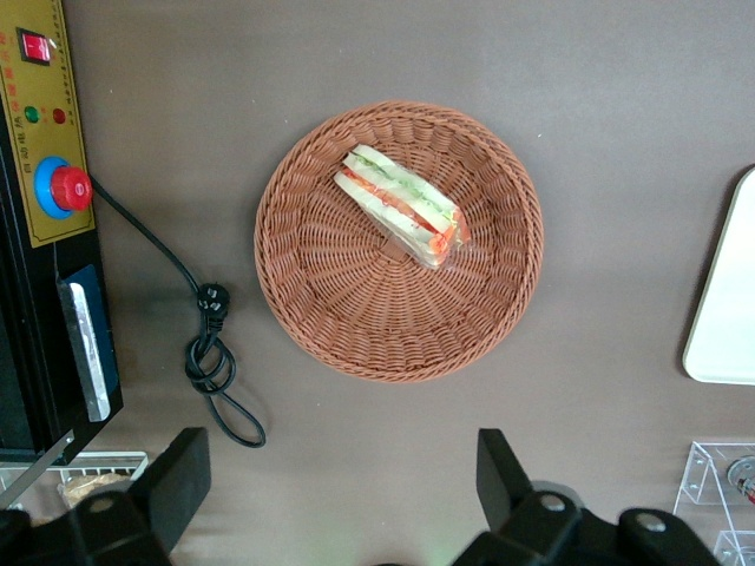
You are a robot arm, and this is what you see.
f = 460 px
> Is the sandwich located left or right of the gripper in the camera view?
right
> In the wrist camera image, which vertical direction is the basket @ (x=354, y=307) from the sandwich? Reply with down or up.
down
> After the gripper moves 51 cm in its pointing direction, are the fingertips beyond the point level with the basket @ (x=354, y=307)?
Yes
